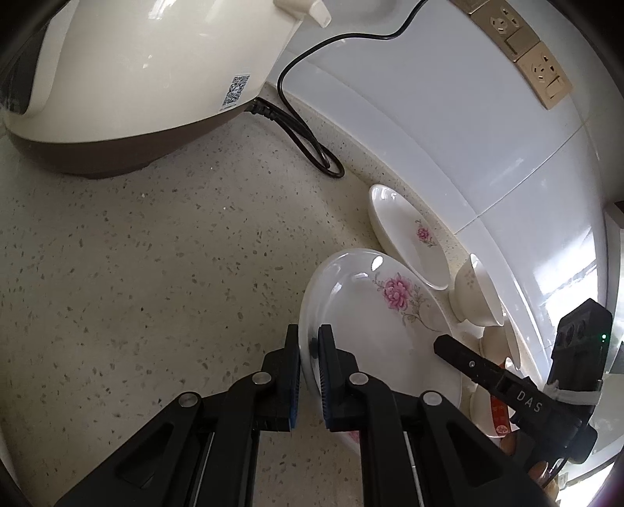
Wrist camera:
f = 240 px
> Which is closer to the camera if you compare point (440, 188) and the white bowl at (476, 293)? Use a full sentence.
Between point (440, 188) and the white bowl at (476, 293), the one closer to the camera is the white bowl at (476, 293).
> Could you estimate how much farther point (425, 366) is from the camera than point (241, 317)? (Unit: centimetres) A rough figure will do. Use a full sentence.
The difference in camera distance, point (425, 366) minus point (241, 317), is 4 centimeters.
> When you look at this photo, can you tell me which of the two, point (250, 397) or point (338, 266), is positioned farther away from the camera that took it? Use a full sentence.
When point (250, 397) and point (338, 266) are compared by camera distance, the farther is point (338, 266).
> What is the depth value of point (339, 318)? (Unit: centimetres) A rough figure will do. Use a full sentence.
The distance from the camera to point (339, 318) comes out to 15 centimeters.
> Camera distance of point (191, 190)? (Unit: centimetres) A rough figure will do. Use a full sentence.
From where the picture was taken, point (191, 190) is about 15 centimeters away.
